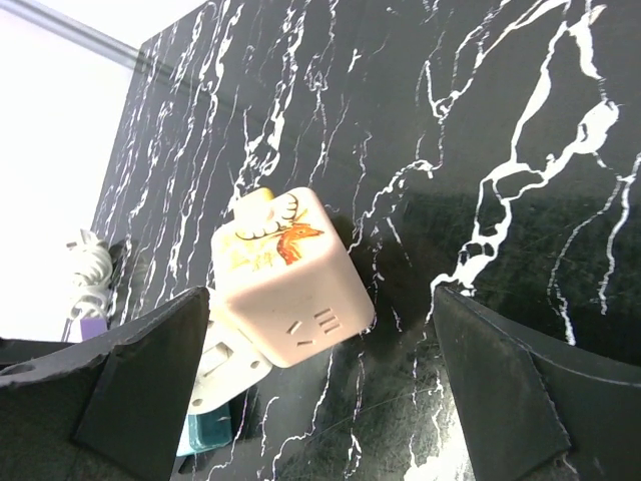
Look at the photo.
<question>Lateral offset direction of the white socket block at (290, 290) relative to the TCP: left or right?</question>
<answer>Left.</answer>
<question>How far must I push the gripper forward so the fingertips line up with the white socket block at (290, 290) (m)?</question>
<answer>0.007m.</answer>
